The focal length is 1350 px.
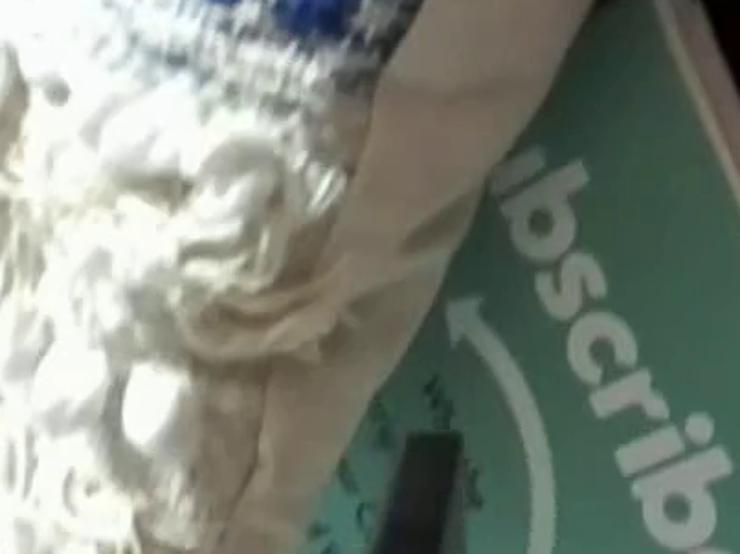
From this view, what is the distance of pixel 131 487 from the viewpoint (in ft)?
0.830

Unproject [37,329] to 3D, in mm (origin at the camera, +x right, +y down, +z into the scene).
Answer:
(-61, 10, 261)

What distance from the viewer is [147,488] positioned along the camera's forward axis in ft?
0.828

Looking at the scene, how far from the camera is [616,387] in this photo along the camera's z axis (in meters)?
0.292

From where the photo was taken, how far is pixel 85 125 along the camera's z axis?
243 mm

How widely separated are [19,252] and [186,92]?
0.047 m

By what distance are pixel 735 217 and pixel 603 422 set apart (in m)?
0.055

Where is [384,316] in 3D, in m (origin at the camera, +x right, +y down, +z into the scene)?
(0.003, 0.008, 0.264)

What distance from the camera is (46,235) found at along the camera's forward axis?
0.848 ft

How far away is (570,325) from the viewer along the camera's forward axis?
0.299m

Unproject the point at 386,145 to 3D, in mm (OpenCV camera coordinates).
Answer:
(3, -23, 242)

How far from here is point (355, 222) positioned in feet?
0.797

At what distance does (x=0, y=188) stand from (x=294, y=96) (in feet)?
0.197

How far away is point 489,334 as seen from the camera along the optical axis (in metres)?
0.313

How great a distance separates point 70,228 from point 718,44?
0.159 meters

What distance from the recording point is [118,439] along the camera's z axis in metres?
0.254

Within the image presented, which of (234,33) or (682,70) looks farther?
(682,70)

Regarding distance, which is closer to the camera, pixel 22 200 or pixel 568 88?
pixel 22 200

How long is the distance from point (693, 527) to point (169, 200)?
12.8cm

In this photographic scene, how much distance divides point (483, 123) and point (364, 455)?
0.111 m
